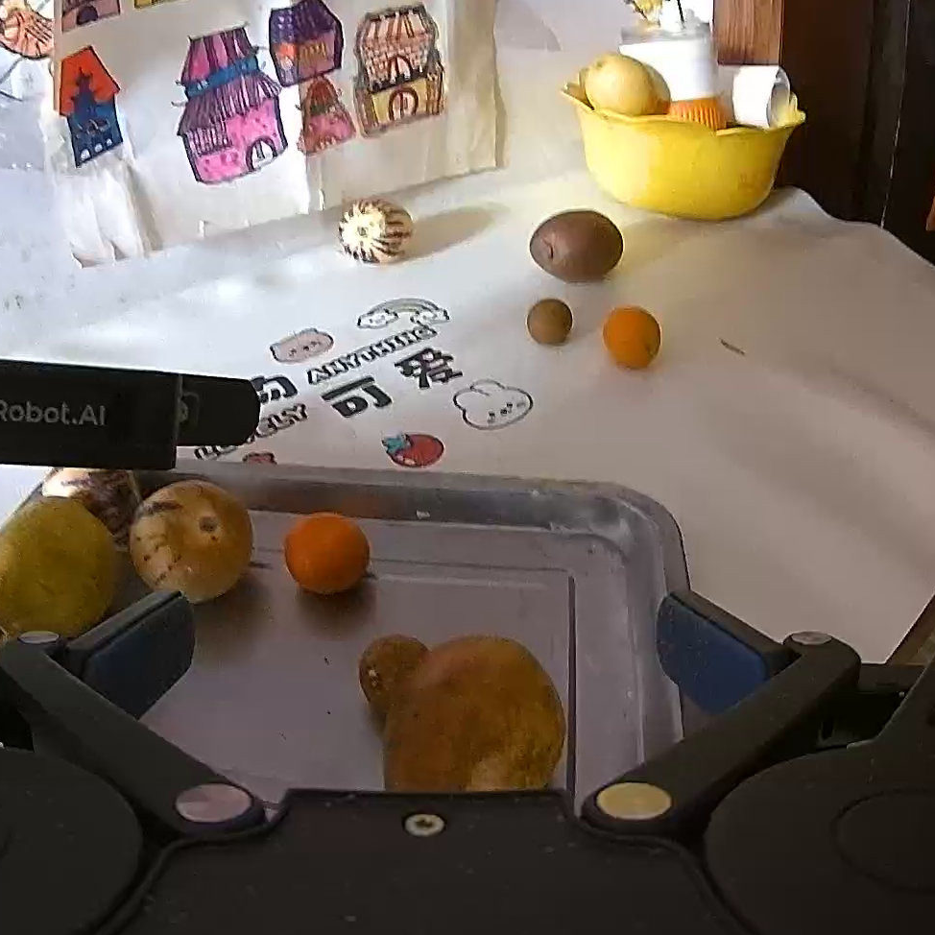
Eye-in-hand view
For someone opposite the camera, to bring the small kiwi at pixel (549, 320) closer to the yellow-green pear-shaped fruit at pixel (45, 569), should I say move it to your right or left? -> right
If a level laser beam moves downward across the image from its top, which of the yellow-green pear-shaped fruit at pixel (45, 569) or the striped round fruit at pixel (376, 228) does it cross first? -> the striped round fruit
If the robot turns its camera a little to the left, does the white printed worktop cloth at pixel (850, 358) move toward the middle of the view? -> no
